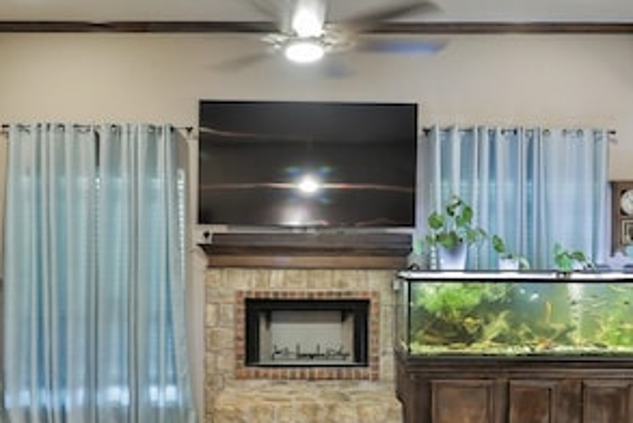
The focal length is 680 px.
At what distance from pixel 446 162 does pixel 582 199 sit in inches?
45.8

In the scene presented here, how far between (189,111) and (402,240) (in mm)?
2101

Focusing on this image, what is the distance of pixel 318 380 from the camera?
5.61 meters

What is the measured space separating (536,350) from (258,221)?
95.0 inches

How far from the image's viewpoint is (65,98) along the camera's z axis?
230 inches

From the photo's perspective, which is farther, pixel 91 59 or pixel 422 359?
pixel 91 59

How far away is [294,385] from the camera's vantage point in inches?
216

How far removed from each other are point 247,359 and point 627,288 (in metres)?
3.05

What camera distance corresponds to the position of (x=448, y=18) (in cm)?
562

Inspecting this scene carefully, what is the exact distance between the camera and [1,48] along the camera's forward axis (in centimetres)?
586

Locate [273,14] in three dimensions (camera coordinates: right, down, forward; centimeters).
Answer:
(-34, -156, 555)

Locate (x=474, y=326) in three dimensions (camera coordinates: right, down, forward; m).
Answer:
(1.17, 0.86, 4.94)

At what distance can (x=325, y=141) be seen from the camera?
18.6 feet

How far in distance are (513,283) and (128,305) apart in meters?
3.07

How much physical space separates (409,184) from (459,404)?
1.84 meters

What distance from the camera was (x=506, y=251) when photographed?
17.8ft

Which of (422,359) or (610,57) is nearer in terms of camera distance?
(422,359)

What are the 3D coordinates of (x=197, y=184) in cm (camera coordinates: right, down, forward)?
(-99, -21, 572)

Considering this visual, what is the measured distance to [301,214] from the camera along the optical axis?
18.5ft

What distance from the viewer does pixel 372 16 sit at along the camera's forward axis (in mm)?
5554
